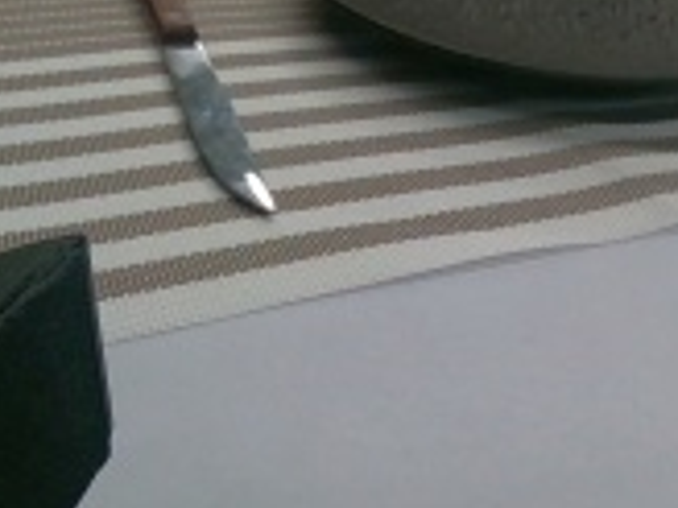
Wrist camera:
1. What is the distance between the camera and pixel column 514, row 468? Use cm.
Around 17.7 cm.
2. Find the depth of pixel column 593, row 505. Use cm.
Around 16.9 cm.
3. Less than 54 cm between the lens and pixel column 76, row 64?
Yep.
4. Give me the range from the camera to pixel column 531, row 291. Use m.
Around 0.221 m.
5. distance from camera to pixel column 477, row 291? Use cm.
Around 22.1 cm.
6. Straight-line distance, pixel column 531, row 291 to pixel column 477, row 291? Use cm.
Around 1.4 cm.
